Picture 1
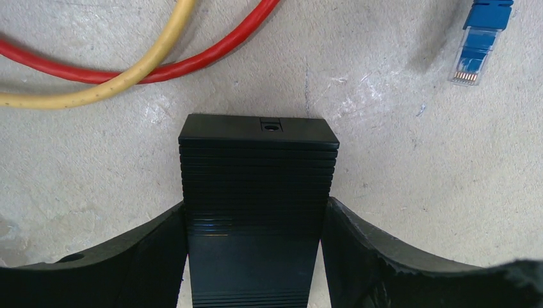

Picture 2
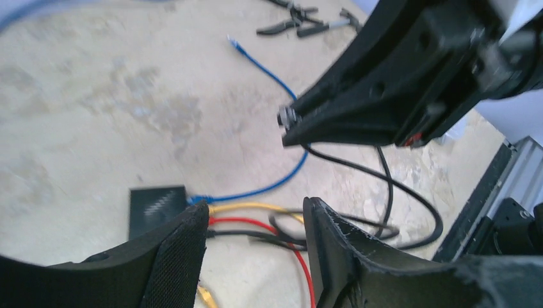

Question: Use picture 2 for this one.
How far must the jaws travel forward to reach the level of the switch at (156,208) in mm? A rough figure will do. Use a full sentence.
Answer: Ignoring sideways offset, the switch at (156,208) is ahead of the fingertips along the tool axis by 95 mm.

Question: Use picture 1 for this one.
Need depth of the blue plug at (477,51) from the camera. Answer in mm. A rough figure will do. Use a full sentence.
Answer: In camera coordinates, the blue plug at (477,51) has a depth of 110 mm.

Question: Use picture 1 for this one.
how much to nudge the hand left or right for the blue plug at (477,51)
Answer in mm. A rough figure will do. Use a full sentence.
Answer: To line the gripper up with the blue plug at (477,51), it needs to move 90 mm right.

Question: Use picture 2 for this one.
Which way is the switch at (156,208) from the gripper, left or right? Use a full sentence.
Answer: With the gripper as reference, the switch at (156,208) sits to the left.

